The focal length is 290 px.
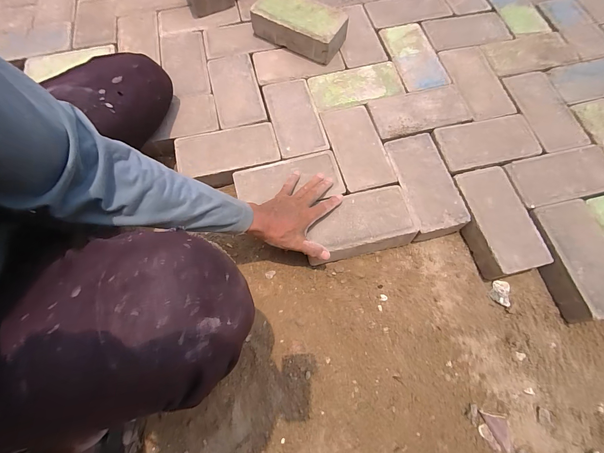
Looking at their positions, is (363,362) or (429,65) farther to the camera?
(429,65)

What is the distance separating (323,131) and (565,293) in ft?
1.793

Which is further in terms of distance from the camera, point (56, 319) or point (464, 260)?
point (464, 260)

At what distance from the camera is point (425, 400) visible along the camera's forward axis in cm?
50.2

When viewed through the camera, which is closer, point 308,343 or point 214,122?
point 308,343

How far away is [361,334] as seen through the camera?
535 millimetres

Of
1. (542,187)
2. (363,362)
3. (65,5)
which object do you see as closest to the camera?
(363,362)

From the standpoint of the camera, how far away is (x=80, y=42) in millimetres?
745

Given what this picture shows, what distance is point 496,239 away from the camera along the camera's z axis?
54.5 centimetres

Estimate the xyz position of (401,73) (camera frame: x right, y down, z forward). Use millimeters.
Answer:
(230, -355, 683)

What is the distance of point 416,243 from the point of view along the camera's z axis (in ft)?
1.991

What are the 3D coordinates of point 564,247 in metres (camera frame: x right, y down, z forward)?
(0.474, 0.038, 0.533)

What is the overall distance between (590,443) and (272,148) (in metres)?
0.762

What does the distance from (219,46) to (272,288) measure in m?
0.602

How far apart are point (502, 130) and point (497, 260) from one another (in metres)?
0.290

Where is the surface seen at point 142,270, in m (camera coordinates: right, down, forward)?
(-0.102, 0.028, 0.189)

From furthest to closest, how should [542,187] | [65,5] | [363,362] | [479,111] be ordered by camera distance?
1. [65,5]
2. [479,111]
3. [542,187]
4. [363,362]

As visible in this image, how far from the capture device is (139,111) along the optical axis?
526 millimetres

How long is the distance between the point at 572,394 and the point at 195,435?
0.644 meters

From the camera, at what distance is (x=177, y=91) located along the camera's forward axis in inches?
26.58

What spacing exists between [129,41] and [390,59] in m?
0.650

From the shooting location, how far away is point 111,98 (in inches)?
19.61

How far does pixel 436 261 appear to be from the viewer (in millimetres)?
598
